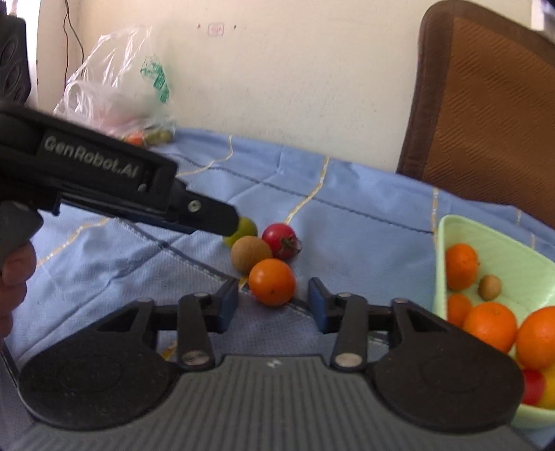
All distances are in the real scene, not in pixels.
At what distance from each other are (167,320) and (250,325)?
7.2 centimetres

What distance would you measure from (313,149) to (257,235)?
0.22 metres

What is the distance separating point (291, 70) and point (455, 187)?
28.4 cm

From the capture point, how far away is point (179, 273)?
0.18 m

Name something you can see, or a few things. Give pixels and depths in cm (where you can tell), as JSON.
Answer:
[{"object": "light green tray", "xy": [506, 243]}, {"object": "plastic bag", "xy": [114, 87], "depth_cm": 35.3}]

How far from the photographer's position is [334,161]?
35.1 cm

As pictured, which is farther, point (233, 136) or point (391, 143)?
point (233, 136)

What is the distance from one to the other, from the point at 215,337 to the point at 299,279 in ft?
0.24

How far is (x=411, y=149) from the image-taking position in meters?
0.29

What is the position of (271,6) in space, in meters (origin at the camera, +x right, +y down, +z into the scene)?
(-0.002, -0.321, 0.282)

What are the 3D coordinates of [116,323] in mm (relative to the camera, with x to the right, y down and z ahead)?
(-50, 32, 68)

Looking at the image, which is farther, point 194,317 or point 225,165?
point 225,165

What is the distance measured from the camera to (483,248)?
17.3cm

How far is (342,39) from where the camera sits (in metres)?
0.27

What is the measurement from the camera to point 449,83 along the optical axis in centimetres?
22.2

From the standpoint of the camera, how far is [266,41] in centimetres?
31.6

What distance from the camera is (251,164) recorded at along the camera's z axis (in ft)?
1.22

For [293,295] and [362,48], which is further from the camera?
[362,48]
